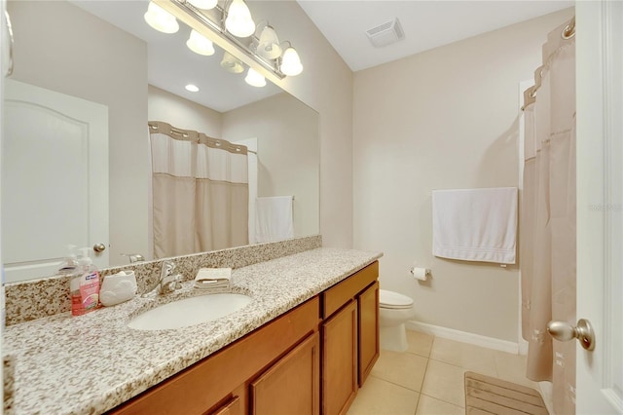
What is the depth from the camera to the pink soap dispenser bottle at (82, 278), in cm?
76.2
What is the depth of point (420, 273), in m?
2.188
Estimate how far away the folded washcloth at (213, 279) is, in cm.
95.4
